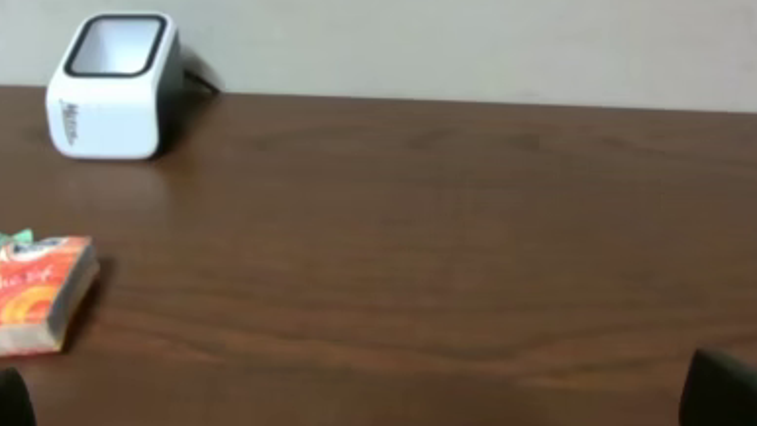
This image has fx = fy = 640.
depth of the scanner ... 48.4 cm.
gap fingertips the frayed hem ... Not in frame.
